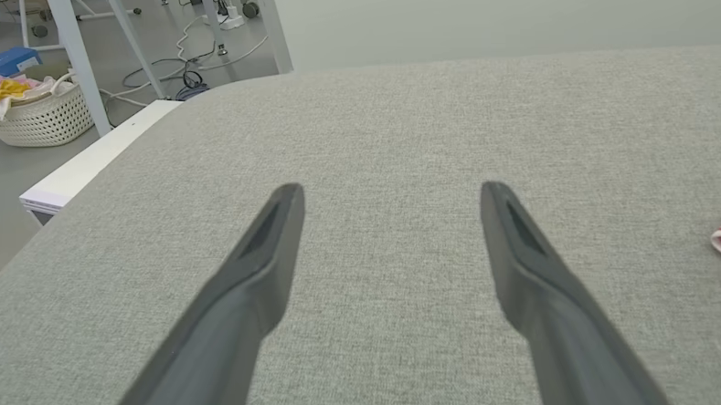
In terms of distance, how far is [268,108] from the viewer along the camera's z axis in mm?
413

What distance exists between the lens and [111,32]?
2.135 meters

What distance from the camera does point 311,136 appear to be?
353 mm

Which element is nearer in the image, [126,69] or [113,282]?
[113,282]

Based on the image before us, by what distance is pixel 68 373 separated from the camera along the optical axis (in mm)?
235

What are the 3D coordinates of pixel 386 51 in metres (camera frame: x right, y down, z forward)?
(0.043, -0.244, 0.697)

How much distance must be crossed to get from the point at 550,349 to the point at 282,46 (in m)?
0.743

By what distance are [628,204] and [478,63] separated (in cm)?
22.8

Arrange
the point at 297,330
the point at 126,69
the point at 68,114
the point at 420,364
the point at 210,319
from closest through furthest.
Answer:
the point at 210,319, the point at 420,364, the point at 297,330, the point at 68,114, the point at 126,69

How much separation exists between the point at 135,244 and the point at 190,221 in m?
0.038

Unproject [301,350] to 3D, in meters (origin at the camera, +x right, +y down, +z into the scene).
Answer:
(-0.027, 0.069, 0.216)

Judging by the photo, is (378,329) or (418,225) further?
(418,225)

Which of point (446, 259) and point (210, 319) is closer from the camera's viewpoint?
point (210, 319)

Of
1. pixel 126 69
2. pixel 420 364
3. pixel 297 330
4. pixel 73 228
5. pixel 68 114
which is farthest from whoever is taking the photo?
pixel 126 69

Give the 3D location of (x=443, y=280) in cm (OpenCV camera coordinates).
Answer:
(4.2, 3.9, 22.5)

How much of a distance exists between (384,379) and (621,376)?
0.486 ft

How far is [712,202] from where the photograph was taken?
22.5cm

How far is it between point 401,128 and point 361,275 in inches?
5.45

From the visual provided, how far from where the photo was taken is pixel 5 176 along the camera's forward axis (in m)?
1.243

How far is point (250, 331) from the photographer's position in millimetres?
77

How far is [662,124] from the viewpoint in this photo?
0.920 feet

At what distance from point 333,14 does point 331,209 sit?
496mm

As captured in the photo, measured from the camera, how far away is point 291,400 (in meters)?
0.201
